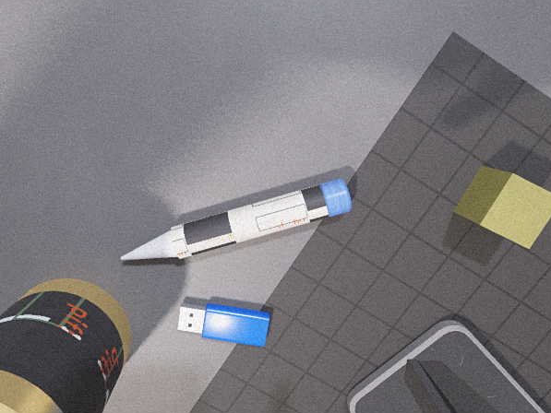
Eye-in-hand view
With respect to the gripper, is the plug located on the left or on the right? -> right
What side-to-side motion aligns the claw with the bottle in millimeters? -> left: 52mm
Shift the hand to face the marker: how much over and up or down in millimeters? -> right: 21mm, up: 5mm
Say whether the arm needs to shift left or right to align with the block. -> right
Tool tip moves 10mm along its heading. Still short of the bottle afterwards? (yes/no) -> yes
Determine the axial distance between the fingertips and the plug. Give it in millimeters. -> about 96mm
